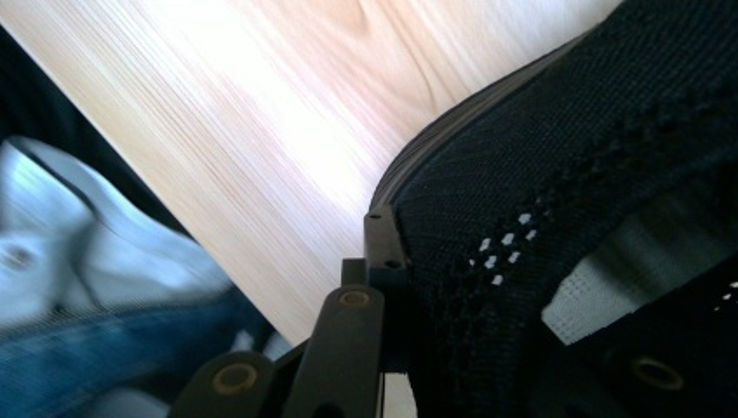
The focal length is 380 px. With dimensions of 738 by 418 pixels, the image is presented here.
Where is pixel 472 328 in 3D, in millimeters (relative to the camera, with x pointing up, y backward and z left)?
(-21, -65, -18)

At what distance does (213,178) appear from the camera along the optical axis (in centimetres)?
16.7

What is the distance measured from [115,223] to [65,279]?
4.4cm

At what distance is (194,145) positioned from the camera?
0.165 meters

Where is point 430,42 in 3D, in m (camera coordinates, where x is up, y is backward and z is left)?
(0.061, -0.139, -0.023)

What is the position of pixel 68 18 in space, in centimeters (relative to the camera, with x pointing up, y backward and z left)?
(8.3, -16.3, 13.0)

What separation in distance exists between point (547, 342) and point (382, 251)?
3.8 centimetres

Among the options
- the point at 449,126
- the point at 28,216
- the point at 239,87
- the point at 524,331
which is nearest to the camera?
the point at 524,331

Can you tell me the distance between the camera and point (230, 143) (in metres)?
0.162

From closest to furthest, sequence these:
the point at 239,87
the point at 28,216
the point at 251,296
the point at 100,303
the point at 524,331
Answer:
the point at 524,331, the point at 239,87, the point at 251,296, the point at 28,216, the point at 100,303

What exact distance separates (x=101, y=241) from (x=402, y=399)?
0.204 meters

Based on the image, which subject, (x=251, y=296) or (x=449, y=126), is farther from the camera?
(x=251, y=296)

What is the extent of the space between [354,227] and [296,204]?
0.027m

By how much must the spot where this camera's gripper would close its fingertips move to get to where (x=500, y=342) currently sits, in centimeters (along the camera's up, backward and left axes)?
(-1.5, 5.2, -1.2)

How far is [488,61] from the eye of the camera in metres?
0.137

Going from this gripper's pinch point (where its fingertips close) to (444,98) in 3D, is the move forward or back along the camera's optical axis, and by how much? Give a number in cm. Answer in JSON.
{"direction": "forward", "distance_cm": 3.0}

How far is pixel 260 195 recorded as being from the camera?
0.542 feet

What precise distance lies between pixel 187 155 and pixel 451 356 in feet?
0.483

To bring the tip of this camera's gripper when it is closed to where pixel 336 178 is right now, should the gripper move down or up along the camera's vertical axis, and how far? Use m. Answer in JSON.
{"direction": "up", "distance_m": 0.019}

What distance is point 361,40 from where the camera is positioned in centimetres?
14.3

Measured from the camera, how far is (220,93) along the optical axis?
15.8 cm

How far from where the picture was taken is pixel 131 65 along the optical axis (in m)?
0.163

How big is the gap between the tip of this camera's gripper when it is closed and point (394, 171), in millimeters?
32

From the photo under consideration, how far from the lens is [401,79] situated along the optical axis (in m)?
0.144

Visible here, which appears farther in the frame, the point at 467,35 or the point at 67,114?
the point at 67,114

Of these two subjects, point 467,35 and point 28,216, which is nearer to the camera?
point 467,35
